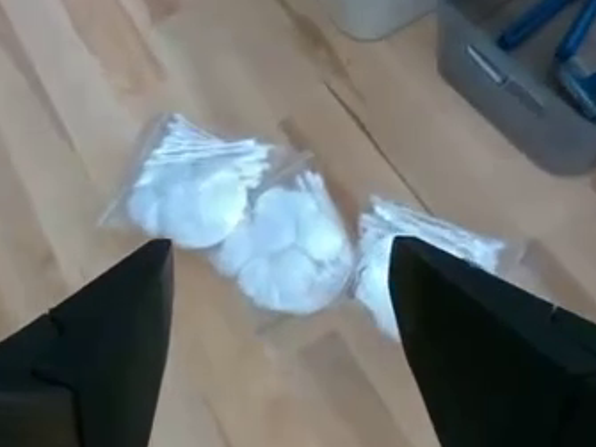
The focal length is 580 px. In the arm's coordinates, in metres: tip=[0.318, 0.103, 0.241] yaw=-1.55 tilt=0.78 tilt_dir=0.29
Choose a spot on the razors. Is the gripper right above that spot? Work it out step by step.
Razors: at (593, 8)
Where the gripper would land: (366, 364)
Error right in the picture ≈ 0.158 m
Error up in the picture ≈ 0.211 m
Picture right, in the arm's axes = (cos(yaw), sin(yaw)) = (cos(-1.55), sin(-1.55)) = (0.021, -1.000)
Picture up, in the arm's axes = (-sin(yaw), cos(yaw)) = (1.000, 0.021)
Move = error right × picture right + error up × picture up = 0.158 × (0.021, -1.000) + 0.211 × (1.000, 0.021) = (0.214, -0.154) m
New position = tip + move = (0.318, 0.103) + (0.214, -0.154) = (0.532, -0.051) m
Length of the move = √(0.214² + (-0.154)²) = 0.264 m
Lined up (within 0.02 m)? 0.264 ≥ 0.02, so no
